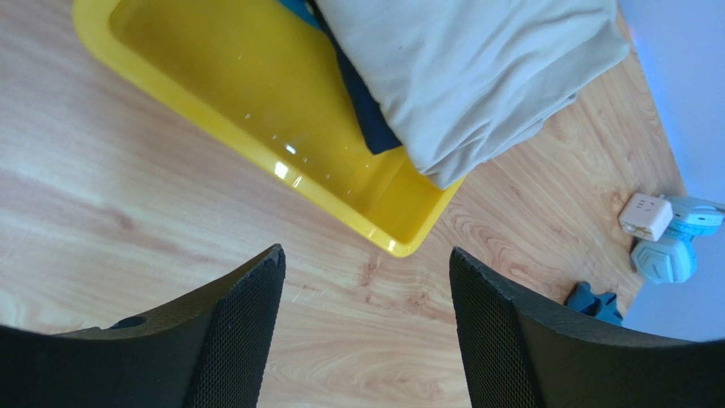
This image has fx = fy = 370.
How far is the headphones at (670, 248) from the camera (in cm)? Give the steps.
Actual size ≈ 17.5 cm
Edges: (652, 282), (698, 199)
Size in the image = √((698 − 652)² + (282 − 199)²) = 95 px
Distance from the camera = focal length × actual size / size in the image = 370 × 17.5 / 95 = 68.2 cm
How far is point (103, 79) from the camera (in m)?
0.204
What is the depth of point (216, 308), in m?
0.084
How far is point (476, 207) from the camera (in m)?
0.421
